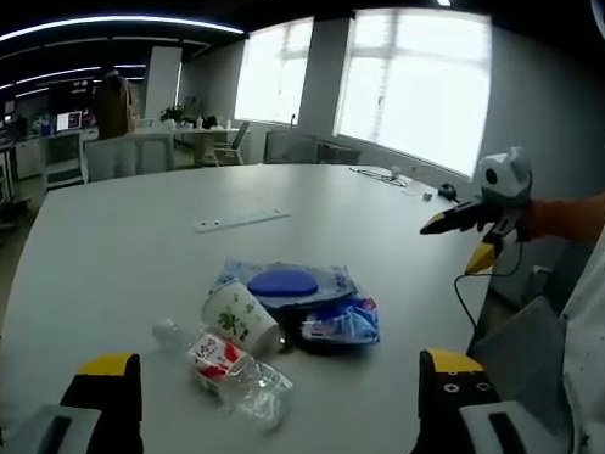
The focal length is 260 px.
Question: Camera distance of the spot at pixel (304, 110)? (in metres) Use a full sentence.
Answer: Relative to the camera, the spot at pixel (304, 110) sits at a depth of 3.286 metres.

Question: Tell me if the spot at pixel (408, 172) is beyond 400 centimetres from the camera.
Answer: No.

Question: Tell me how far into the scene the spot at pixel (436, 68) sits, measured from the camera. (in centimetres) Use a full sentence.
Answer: Looking through the camera, the spot at pixel (436, 68) is about 199.1 centimetres away.

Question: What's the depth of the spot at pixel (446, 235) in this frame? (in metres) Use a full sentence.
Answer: The z-distance from the camera to the spot at pixel (446, 235) is 0.864 metres.

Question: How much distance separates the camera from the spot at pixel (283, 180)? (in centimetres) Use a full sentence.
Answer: The camera is separated from the spot at pixel (283, 180) by 110.1 centimetres.

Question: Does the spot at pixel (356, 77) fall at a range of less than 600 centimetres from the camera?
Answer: Yes.

